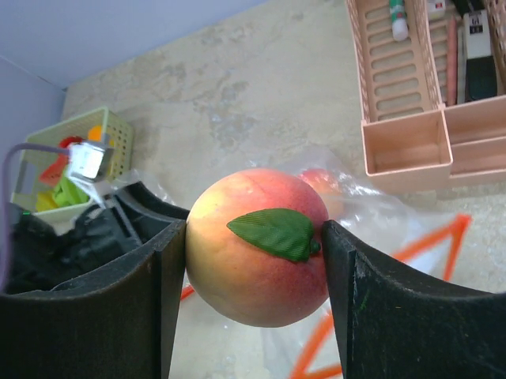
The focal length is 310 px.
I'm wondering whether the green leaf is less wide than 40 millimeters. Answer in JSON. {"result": true}
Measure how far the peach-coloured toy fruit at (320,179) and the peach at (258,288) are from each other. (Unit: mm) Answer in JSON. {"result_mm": 349}
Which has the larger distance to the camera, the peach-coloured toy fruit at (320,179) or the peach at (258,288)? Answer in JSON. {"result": "peach-coloured toy fruit"}
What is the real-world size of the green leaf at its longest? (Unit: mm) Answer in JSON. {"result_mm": 36}
